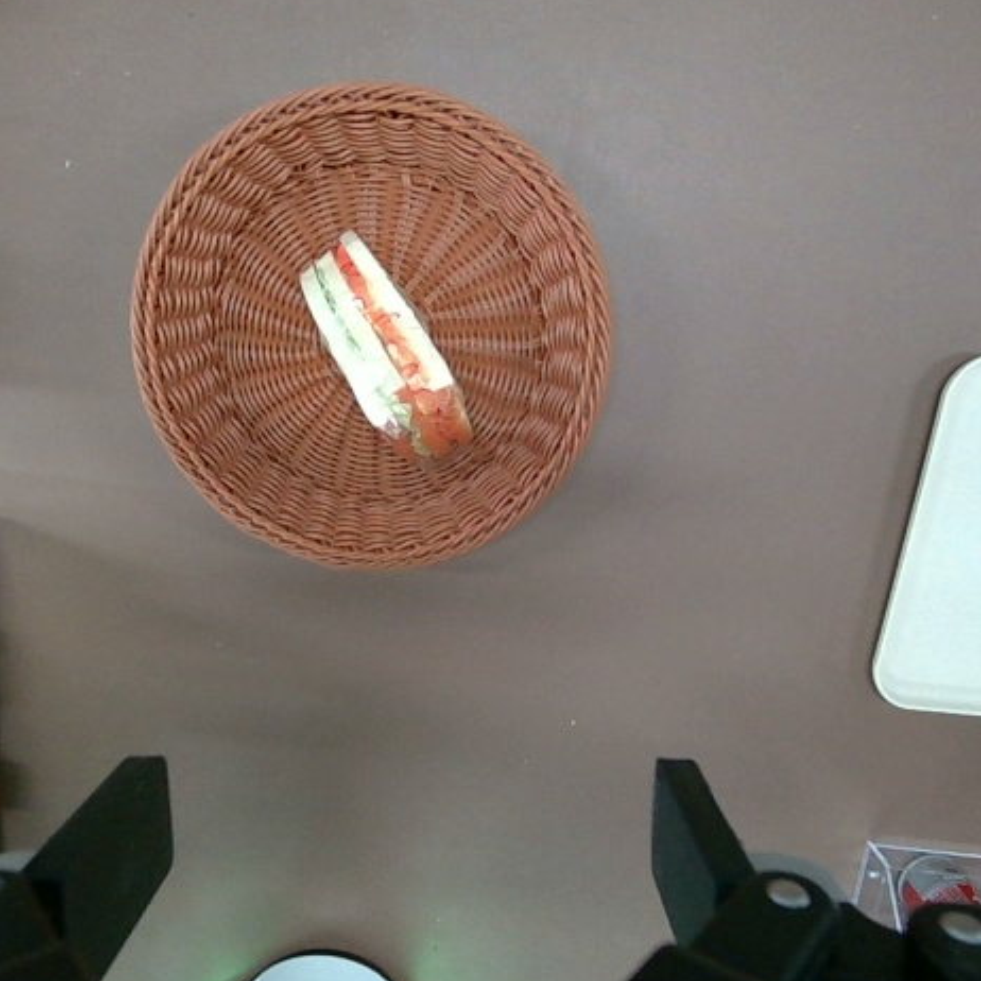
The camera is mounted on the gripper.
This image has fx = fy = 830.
The sandwich's position minus the fingertip position, in camera axes x right, y down, z forward, units of millimeters: what is it? (-38, -124, 288)
